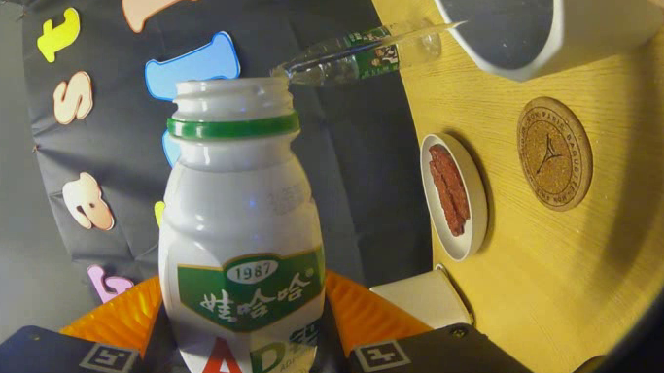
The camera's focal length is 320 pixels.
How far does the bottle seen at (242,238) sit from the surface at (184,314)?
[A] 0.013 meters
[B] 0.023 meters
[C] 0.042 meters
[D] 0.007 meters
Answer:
[C]
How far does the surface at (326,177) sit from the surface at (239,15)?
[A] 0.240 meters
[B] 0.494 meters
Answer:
[B]
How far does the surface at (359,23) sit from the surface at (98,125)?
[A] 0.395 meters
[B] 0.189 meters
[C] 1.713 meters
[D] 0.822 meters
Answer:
[D]
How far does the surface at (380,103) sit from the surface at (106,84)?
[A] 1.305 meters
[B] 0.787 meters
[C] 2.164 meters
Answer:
[B]
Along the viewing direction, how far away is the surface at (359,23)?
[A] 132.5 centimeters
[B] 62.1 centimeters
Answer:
[B]
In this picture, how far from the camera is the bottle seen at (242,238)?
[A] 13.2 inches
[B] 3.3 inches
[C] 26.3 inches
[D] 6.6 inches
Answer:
[B]
